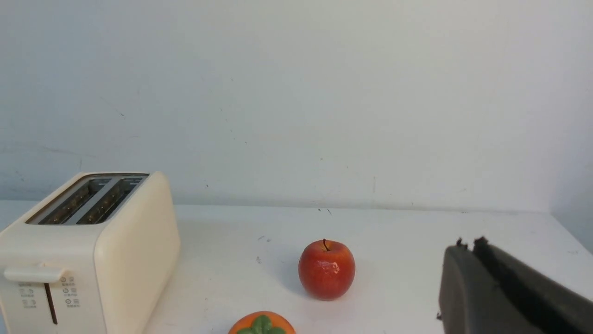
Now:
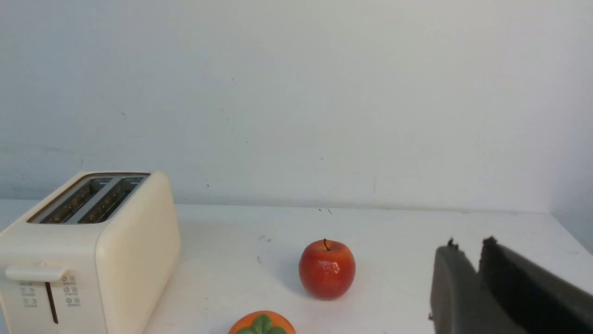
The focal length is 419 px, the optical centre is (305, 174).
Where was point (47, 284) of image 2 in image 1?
[46, 285]
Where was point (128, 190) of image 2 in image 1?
[127, 190]
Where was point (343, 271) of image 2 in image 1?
[342, 271]
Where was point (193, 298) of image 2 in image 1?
[192, 299]
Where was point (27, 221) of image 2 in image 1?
[25, 221]
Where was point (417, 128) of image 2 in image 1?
[417, 128]
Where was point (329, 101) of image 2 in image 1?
[328, 101]
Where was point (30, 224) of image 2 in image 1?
[28, 225]
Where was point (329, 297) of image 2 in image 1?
[329, 297]
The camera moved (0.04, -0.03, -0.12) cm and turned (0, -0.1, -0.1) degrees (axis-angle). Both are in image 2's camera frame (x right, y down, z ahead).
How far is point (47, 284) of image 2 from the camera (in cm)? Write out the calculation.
Match in image 1: (46, 285)
Lens distortion: small
Corrected for the turn = (46, 285) rotated by (0, 0.1, 0.1) degrees = (47, 284)
Parallax in x = 47 − 47 = 0 px, too small to triangulate
Depth ≈ 41.4 cm
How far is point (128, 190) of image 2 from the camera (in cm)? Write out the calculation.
Match in image 1: (127, 190)
Lens distortion: small
Corrected for the turn = (127, 190) rotated by (0, 0.1, 0.1) degrees = (128, 190)
Parallax in x = 128 − 128 = 0 px, too small to triangulate
Depth ≈ 57.0 cm
